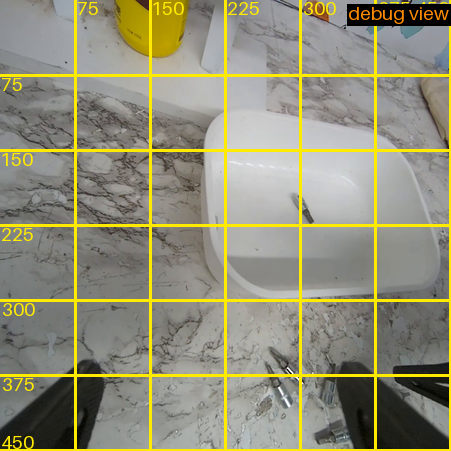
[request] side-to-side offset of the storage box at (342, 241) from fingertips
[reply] right 0.148m
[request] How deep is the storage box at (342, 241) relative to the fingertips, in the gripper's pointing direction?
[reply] ~0.201m
